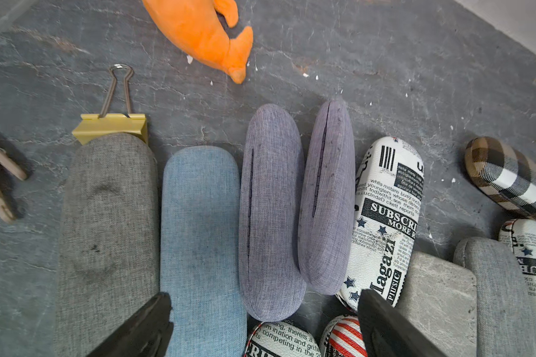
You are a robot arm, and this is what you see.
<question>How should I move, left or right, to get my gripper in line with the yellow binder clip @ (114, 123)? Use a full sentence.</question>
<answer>The side of the gripper that the yellow binder clip @ (114, 123) is on is the left.</answer>
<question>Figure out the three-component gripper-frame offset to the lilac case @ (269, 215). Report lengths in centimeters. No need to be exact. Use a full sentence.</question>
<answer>In the end effector's own frame, reaching the lilac case @ (269, 215) takes a move of 0 cm right, 0 cm up and 6 cm forward.</answer>
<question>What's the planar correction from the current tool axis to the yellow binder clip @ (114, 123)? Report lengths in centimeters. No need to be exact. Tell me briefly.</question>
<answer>Move the gripper 13 cm left and 5 cm up.</answer>
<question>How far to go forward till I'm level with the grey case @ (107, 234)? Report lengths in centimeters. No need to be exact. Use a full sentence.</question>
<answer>The forward offset of the grey case @ (107, 234) from the gripper's fingertips along the tool axis is 6 cm.</answer>
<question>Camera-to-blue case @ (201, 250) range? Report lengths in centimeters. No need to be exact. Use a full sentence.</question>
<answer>Measured from the camera, the blue case @ (201, 250) is 16 cm away.</answer>
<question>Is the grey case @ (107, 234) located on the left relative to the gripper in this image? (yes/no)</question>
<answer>Yes</answer>
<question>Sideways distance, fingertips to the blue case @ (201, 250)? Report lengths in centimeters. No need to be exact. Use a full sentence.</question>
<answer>For the fingers to line up with the blue case @ (201, 250), the hand should shift 5 cm left.</answer>
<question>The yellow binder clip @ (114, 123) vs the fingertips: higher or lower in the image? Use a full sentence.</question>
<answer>The yellow binder clip @ (114, 123) is higher in the image.</answer>
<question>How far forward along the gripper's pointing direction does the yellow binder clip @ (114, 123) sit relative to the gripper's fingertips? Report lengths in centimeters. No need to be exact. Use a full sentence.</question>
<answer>Along the tool axis, the yellow binder clip @ (114, 123) sits beyond the tool tip by 13 cm.</answer>
